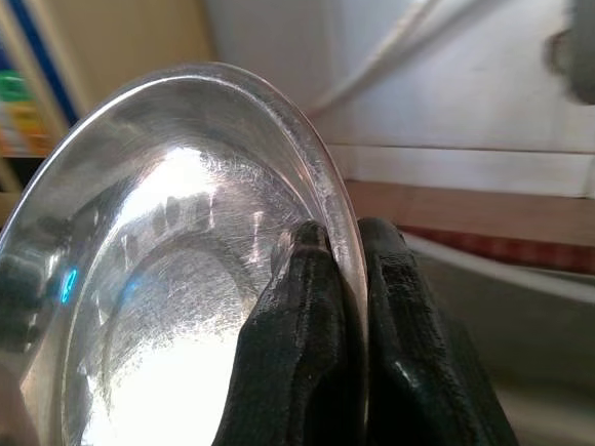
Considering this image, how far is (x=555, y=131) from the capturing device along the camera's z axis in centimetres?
30.6

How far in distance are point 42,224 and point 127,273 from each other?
0.150 feet

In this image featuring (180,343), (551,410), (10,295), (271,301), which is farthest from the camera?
(551,410)

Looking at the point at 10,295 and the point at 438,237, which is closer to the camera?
the point at 10,295

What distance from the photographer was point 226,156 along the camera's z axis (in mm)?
136

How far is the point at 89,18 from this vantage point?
233 mm

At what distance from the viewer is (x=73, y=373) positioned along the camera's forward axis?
0.165 metres

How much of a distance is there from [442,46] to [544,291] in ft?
0.619

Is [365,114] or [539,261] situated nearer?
[539,261]

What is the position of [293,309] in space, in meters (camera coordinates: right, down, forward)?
(-0.001, 0.014, 0.065)

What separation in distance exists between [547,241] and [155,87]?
0.913 ft

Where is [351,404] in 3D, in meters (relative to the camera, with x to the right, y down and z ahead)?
(0.008, 0.028, 0.064)

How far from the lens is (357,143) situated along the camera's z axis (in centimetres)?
37.3

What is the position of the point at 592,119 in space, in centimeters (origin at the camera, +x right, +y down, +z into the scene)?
(21.4, -7.5, 29.2)

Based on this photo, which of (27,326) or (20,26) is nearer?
(27,326)

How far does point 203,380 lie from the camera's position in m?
0.125

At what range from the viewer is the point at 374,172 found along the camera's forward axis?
0.383 m

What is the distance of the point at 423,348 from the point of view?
2.33 inches

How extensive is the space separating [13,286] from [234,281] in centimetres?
10.6

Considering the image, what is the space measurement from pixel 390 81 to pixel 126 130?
0.239 meters

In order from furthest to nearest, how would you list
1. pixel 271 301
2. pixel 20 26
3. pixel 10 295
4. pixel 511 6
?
pixel 511 6, pixel 20 26, pixel 10 295, pixel 271 301

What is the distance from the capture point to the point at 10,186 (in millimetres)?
317

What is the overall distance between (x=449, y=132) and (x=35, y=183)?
0.295 metres
